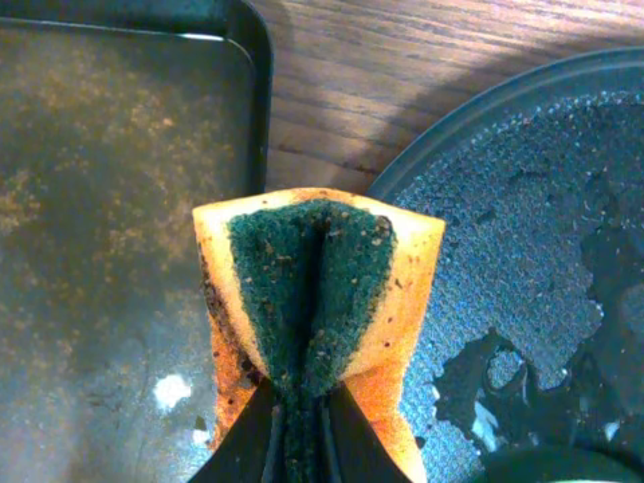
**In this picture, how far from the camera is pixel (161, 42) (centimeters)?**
19.6 cm

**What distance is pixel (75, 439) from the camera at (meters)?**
0.205 m

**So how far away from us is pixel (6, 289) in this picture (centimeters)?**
19.5 cm

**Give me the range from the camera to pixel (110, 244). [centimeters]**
20.0 cm

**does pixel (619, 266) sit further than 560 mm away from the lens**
No

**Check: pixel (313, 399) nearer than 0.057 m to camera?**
No

